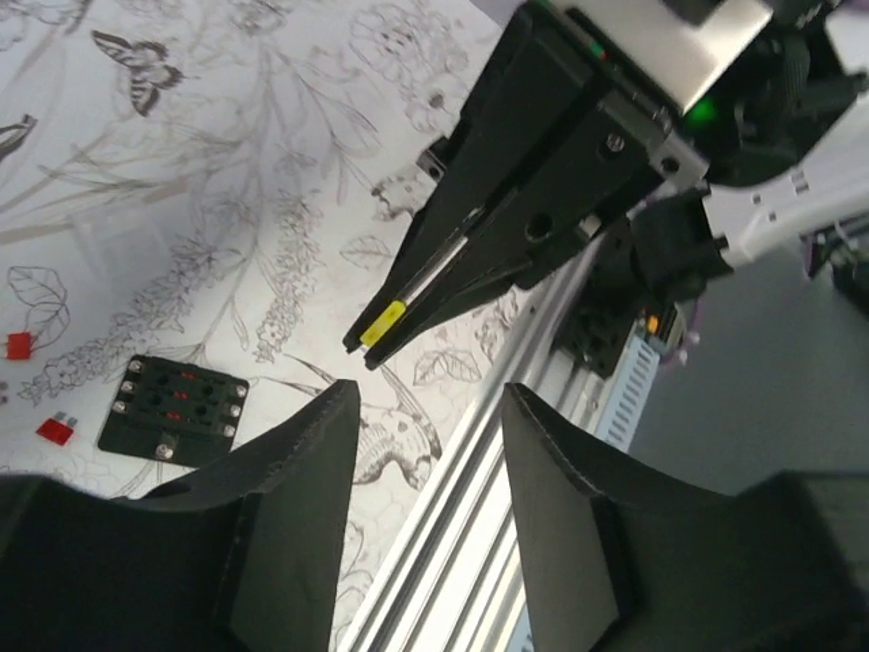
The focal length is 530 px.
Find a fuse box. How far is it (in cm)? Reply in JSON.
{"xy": [173, 405], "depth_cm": 37.0}
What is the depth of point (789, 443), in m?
0.603
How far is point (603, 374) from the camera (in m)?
0.527
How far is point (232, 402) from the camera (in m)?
0.397
